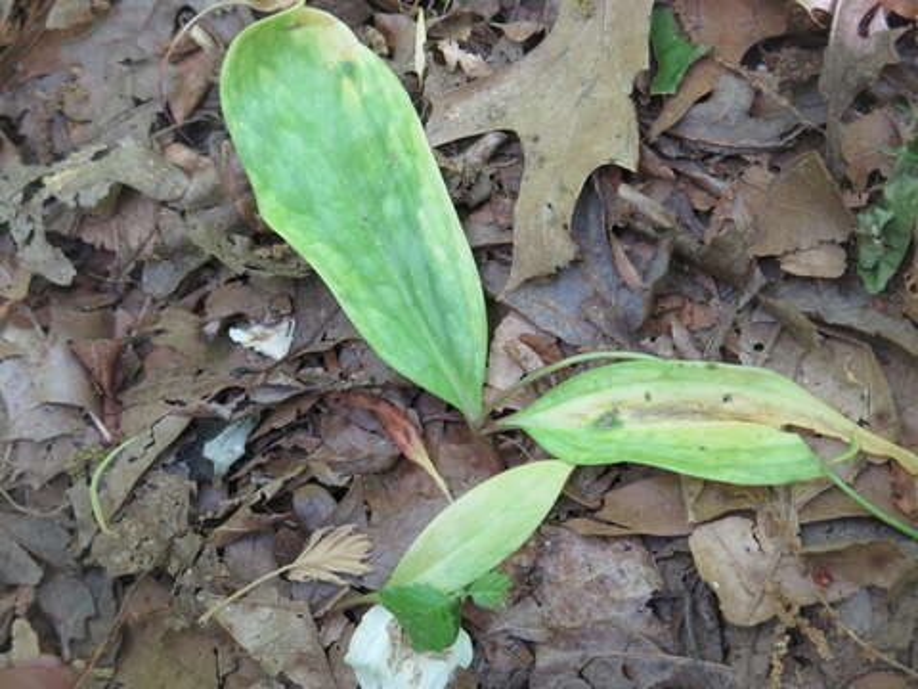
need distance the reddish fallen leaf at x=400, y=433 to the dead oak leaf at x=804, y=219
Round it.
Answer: 16 cm
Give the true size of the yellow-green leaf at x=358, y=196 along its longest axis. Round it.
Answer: 16 cm
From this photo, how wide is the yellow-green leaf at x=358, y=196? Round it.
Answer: 6 cm
